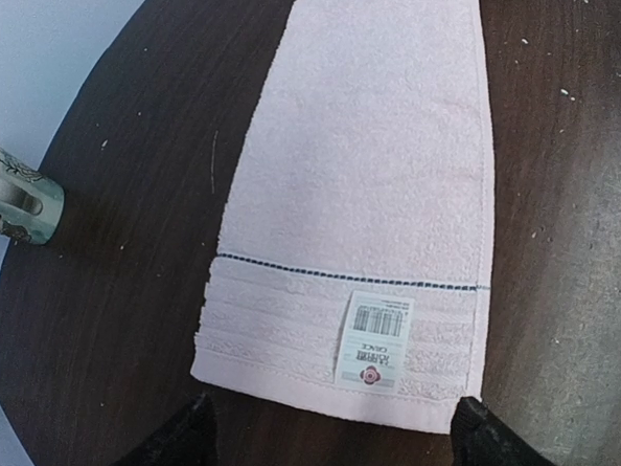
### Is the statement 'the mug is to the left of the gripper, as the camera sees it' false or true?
true

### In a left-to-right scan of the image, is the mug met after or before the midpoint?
before

